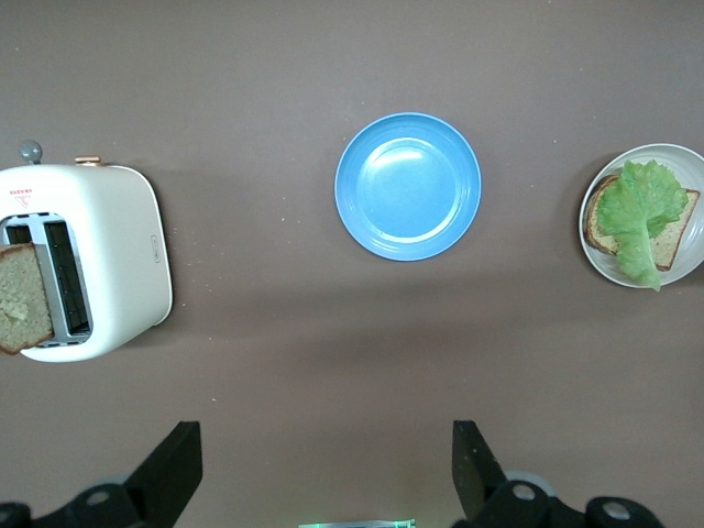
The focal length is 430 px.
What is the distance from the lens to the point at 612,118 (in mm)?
578

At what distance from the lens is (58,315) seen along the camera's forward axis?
18.89 inches

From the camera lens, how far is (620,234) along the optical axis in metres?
0.569

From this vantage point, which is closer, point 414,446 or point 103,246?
point 103,246

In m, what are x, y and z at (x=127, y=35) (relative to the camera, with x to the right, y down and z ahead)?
(-0.306, -0.313, 0.567)

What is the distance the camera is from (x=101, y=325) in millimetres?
477

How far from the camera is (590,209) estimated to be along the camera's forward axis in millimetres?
583

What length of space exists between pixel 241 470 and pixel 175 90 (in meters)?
0.585

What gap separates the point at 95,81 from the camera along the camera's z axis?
0.578 meters

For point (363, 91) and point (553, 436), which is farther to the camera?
point (553, 436)

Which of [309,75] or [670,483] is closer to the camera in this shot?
[309,75]

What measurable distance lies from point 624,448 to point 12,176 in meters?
0.906

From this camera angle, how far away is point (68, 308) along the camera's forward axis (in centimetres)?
48.3

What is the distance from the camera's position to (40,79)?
579 mm

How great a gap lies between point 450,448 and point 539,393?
0.538 ft

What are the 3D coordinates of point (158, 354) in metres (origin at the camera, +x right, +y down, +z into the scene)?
(-0.303, 0.132, 0.654)

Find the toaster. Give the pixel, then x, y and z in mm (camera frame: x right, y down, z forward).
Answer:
(111, 243), at (-277, -29, 481)

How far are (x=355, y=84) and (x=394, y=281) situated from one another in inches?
10.96
